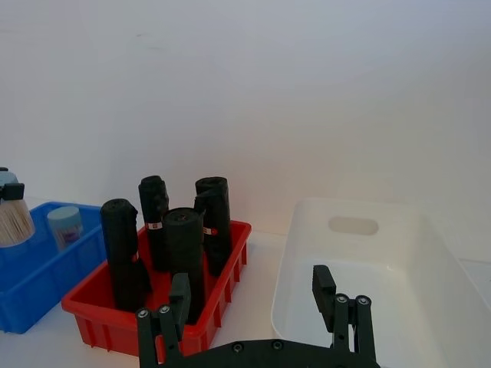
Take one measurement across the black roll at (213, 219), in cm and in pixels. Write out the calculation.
Actual size ≈ 16.0 cm
Endpoints: (210, 177), (217, 276)
Size in pixels = √((217 − 210)² + (276 − 177)²) = 99 px
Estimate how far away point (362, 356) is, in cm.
10.9
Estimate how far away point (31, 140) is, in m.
0.71
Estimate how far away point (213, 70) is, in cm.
53.4
